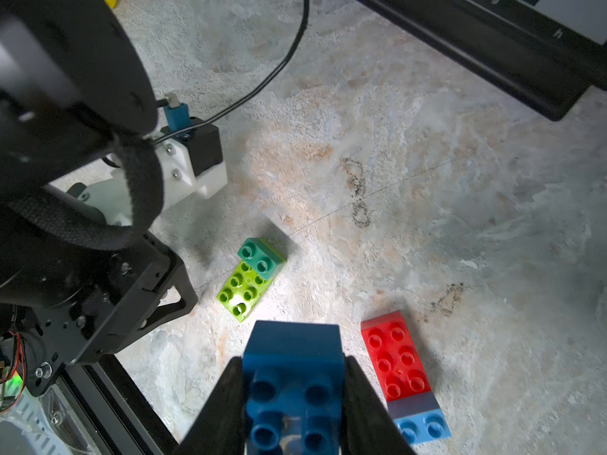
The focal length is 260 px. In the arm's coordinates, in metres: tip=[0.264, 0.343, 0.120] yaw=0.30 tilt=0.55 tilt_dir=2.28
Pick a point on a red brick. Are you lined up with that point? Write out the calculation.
Red brick: pixel (396, 360)
Where the gripper would land: (288, 371)
Error right in the image ≈ 0.054 m
Error up in the image ≈ -0.035 m (as if seen from straight overhead; perspective puts the point's pixel above the landing spot)
Image right, in the arm's axes = (cos(yaw), sin(yaw)) = (cos(0.30), sin(0.30)) = (0.955, 0.296)
Image up, in the arm's axes = (-sin(yaw), cos(yaw)) = (-0.296, 0.955)
Move = error right × image right + error up × image up = 0.054 × (0.955, 0.296) + (-0.035) × (-0.296, 0.955) = (0.062, -0.017) m
Target = tip + move = (0.264, 0.343) + (0.062, -0.017) = (0.326, 0.326) m
Distance to move = √(0.062² + (-0.017)²) = 0.064 m
Lined up (within 0.02 m)? 0.064 ≥ 0.02, so no
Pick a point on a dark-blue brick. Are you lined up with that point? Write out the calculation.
Dark-blue brick: pixel (293, 351)
Where the gripper would land: (288, 371)
Error right in the image ≈ 0.003 m
Error up in the image ≈ 0.011 m
Image right, in the arm's axes = (cos(yaw), sin(yaw)) = (cos(0.30), sin(0.30)) = (0.955, 0.296)
Image up, in the arm's axes = (-sin(yaw), cos(yaw)) = (-0.296, 0.955)
Move = error right × image right + error up × image up = 0.003 × (0.955, 0.296) + 0.011 × (-0.296, 0.955) = (0.000, 0.011) m
Target = tip + move = (0.264, 0.343) + (0.000, 0.011) = (0.264, 0.354) m
Distance to move = √(0.000² + 0.011²) = 0.011 m
Lined up (within 0.02 m)? 0.011 < 0.02, so yes
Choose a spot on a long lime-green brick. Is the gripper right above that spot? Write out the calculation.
Long lime-green brick: pixel (242, 289)
Where the gripper would land: (288, 371)
Error right in the image ≈ -0.066 m
Error up in the image ≈ 0.004 m
Image right, in the arm's axes = (cos(yaw), sin(yaw)) = (cos(0.30), sin(0.30)) = (0.955, 0.296)
Image up, in the arm's axes = (-sin(yaw), cos(yaw)) = (-0.296, 0.955)
Move = error right × image right + error up × image up = -0.066 × (0.955, 0.296) + 0.004 × (-0.296, 0.955) = (-0.064, -0.016) m
Target = tip + move = (0.264, 0.343) + (-0.064, -0.016) = (0.200, 0.327) m
Distance to move = √((-0.064)² + (-0.016)²) = 0.066 m
Lined up (within 0.02 m)? 0.066 ≥ 0.02, so no
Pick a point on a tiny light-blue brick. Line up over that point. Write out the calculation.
Tiny light-blue brick: pixel (421, 427)
Where the gripper would land: (288, 371)
Error right in the image ≈ 0.066 m
Error up in the image ≈ -0.064 m
Image right, in the arm's axes = (cos(yaw), sin(yaw)) = (cos(0.30), sin(0.30)) = (0.955, 0.296)
Image up, in the arm's axes = (-sin(yaw), cos(yaw)) = (-0.296, 0.955)
Move = error right × image right + error up × image up = 0.066 × (0.955, 0.296) + (-0.064) × (-0.296, 0.955) = (0.082, -0.042) m
Target = tip + move = (0.264, 0.343) + (0.082, -0.042) = (0.346, 0.301) m
Distance to move = √(0.082² + (-0.042)²) = 0.092 m
Lined up to begin with (within 0.02 m)? 0.092 ≥ 0.02, so no
